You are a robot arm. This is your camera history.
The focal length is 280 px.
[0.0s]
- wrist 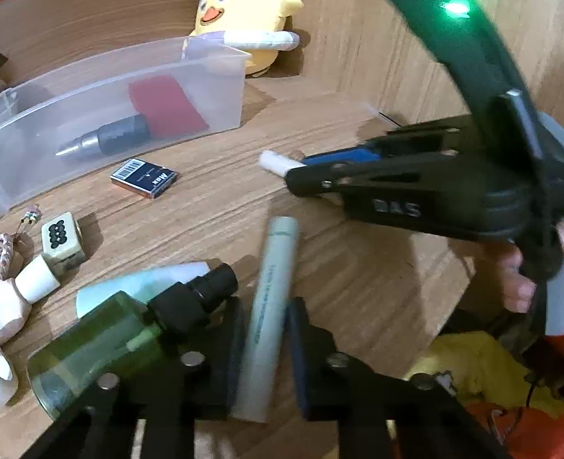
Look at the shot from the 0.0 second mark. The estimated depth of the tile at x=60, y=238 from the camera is 126 millimetres.
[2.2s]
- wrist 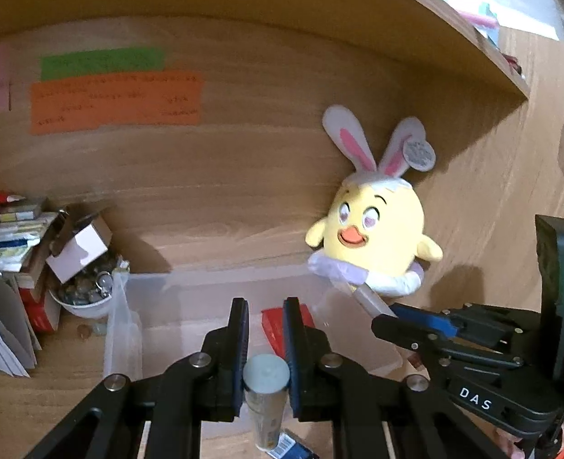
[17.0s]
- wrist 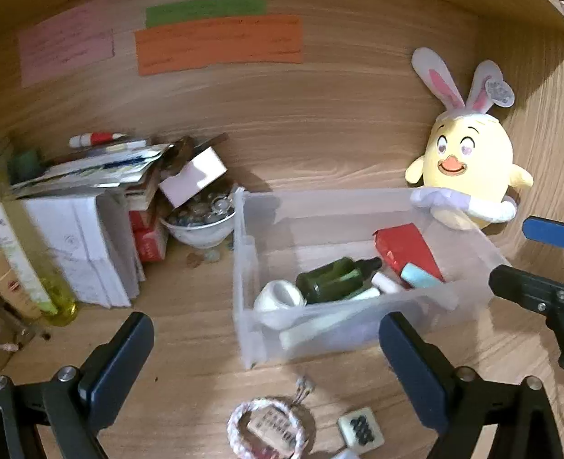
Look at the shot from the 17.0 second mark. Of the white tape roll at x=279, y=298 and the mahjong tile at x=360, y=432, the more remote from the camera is the white tape roll.
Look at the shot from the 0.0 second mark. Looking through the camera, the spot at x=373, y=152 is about 169 millimetres away.
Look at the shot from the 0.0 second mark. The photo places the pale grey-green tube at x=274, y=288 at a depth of 123 millimetres.
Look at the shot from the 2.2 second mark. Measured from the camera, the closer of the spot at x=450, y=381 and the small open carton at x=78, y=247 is the spot at x=450, y=381.
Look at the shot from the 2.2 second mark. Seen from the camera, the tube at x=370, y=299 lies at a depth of 198 millimetres.
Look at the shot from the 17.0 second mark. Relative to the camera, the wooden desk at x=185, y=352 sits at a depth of 224 millimetres.
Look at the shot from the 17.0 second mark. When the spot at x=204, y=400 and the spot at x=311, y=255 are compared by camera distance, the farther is the spot at x=311, y=255.
